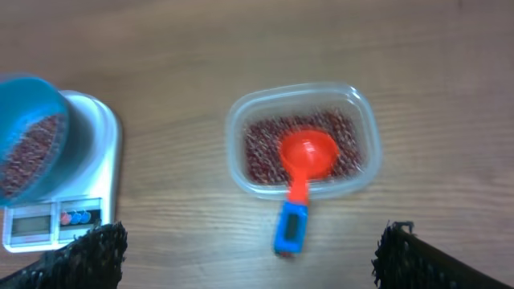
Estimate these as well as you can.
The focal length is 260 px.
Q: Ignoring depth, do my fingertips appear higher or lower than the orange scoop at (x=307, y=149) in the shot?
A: In the shot, the fingertips appear lower than the orange scoop at (x=307, y=149).
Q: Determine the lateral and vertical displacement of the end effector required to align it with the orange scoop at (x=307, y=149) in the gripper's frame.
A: To line the gripper up with the orange scoop at (x=307, y=149) in its own frame, it should move 64mm to the right and 69mm down.
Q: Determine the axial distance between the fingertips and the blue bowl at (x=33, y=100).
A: Only counting the approach direction, the blue bowl at (x=33, y=100) is forward of the fingertip plane by 288mm.
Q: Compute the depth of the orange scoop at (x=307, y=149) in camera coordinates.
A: The orange scoop at (x=307, y=149) lies at roughly 320mm from the camera.
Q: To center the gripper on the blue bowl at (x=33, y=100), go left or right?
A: To grasp the blue bowl at (x=33, y=100), the jaws have to slide left.
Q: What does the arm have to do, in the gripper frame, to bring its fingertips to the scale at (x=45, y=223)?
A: Measured from the fingertips in the gripper's own frame, the scale at (x=45, y=223) lies 288mm to the left, 176mm down and 202mm forward.
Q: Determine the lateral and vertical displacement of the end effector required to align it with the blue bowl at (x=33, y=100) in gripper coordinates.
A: The in-plane displacement from the gripper axis to the blue bowl at (x=33, y=100) amounts to 320mm to the left and 27mm down.
